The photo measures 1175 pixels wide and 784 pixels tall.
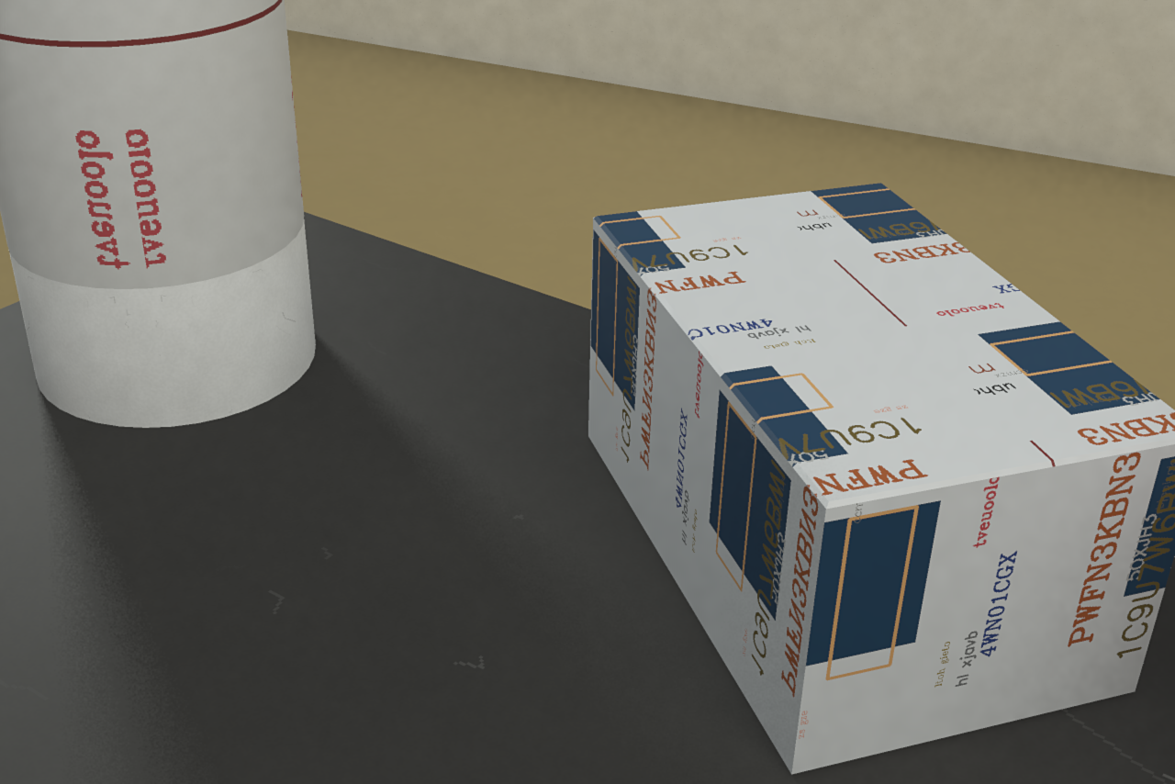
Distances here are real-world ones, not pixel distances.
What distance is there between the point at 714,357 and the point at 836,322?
0.03 meters

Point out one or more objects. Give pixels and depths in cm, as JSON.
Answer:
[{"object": "box", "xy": [876, 468], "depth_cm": 24.1}]

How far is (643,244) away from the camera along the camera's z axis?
318mm

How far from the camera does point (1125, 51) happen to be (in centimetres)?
284.6

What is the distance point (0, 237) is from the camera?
2.56 meters

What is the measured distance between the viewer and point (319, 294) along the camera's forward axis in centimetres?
43.0

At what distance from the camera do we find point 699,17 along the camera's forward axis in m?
3.19

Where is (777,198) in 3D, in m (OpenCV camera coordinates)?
(0.046, -0.047, 0.342)

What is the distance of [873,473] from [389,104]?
3.08 metres

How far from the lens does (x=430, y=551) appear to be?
1.055ft

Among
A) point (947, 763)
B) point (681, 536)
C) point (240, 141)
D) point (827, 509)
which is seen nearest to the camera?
point (827, 509)

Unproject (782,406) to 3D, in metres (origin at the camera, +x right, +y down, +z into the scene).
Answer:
(0.036, 0.003, 0.259)

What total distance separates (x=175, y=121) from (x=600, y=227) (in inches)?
3.99

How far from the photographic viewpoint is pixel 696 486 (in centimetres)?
29.1

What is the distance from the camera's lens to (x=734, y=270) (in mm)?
307

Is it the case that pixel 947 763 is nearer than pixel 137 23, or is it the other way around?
pixel 947 763

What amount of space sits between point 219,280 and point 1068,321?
86.44 inches

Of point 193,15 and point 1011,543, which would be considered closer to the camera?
point 1011,543
